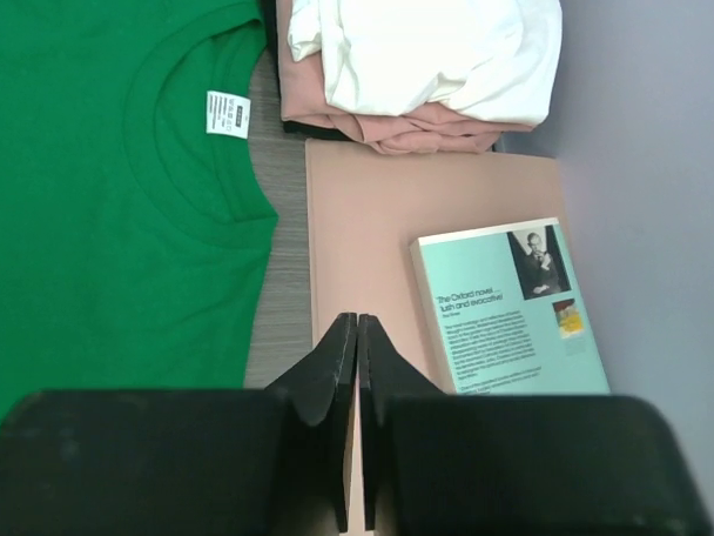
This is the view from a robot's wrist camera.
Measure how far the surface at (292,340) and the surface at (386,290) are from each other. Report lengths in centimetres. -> Around 8cm
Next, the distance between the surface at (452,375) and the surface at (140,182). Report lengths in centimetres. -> Around 25cm
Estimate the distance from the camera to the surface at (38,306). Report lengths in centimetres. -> Around 28cm
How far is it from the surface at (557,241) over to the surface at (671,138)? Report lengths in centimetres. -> Around 11cm
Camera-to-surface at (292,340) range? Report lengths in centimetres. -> Around 32cm
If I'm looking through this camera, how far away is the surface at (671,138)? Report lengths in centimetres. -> Around 32cm
